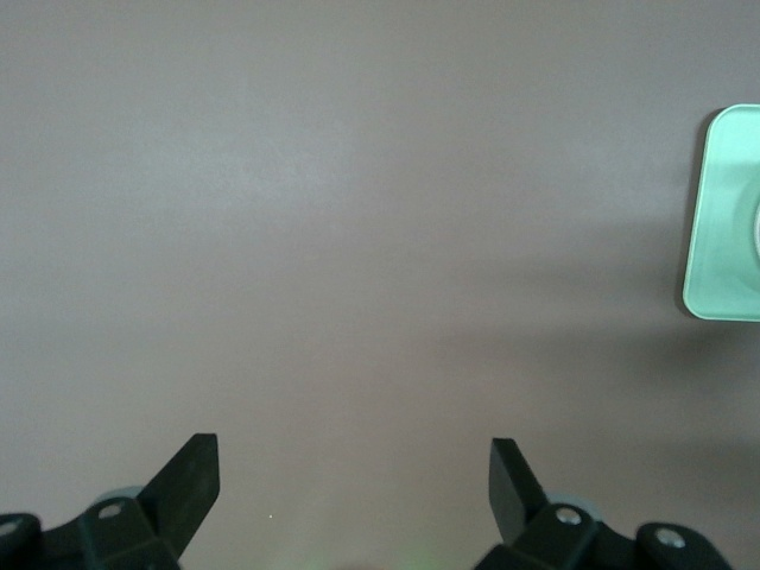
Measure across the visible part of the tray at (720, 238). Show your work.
Actual span ≈ 26.3 cm
Edges: (720, 111), (720, 320)
Apparent span = 320 − 111 = 209 px
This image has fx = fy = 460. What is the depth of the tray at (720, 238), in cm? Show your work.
Distance from the camera = focal length × actual span ÷ apparent span = 460 × 26.3 ÷ 209 = 57.9 cm
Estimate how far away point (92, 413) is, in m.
0.65
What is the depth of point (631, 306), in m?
0.60
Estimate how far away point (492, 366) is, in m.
0.62
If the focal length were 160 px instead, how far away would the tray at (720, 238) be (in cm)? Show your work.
Distance from the camera = focal length × actual span ÷ apparent span = 160 × 26.3 ÷ 209 = 20.1 cm
